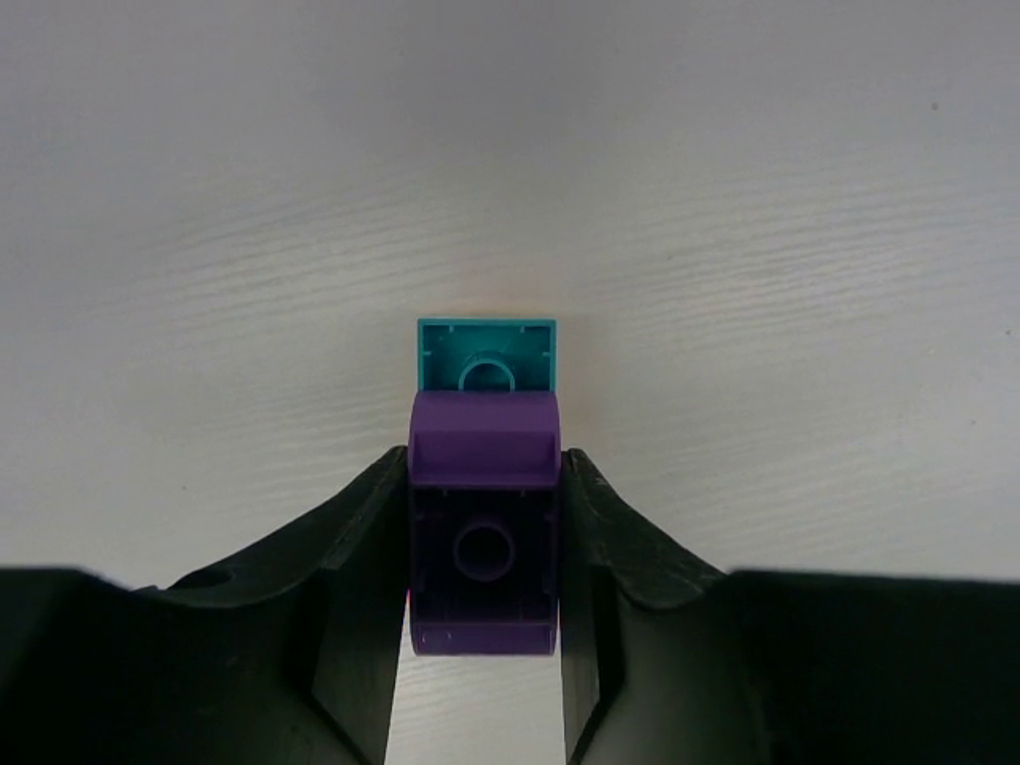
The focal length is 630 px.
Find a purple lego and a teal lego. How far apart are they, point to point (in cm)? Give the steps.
Purple lego: pixel (472, 439), depth ~ 12.7 cm
Teal lego: pixel (466, 354), depth ~ 15.0 cm
Difference in the image plane ~ 1.9 cm
Depth difference = 15.0 - 12.7 = 2.3 cm
Total distance = sqrt(difference in the image plane**2 + depth difference**2) = sqrt(1.9**2 + 2.3**2) = 3.0 cm
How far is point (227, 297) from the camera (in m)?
0.177
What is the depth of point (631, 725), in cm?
6.5
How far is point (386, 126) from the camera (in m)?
0.169
